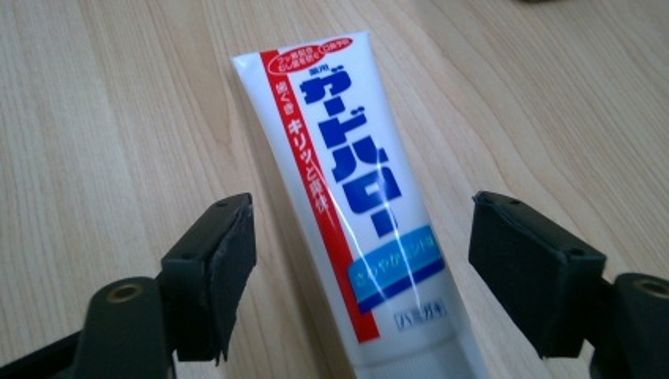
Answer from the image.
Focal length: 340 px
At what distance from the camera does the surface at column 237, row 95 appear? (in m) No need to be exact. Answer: 0.15 meters
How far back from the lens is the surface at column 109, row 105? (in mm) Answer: 142 millimeters
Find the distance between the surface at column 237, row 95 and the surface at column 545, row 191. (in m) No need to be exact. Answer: 0.14 meters
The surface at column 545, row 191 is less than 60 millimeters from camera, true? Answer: no
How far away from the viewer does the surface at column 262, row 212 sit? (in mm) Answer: 136 millimeters
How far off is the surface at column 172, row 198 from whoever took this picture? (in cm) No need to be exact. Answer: 13 centimeters
